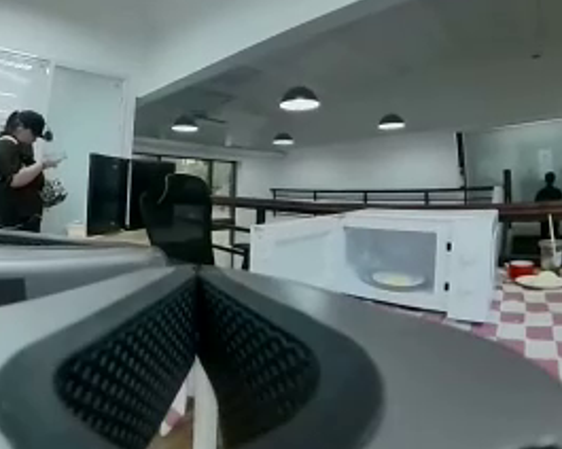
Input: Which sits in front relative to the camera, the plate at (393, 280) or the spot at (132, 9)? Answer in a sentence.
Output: The nearer one is the plate at (393, 280).
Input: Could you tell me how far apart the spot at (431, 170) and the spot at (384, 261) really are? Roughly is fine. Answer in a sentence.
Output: I'd say 5.4 m.
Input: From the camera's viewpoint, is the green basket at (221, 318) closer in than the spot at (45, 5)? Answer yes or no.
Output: I don't see the green basket anywhere in the frame.
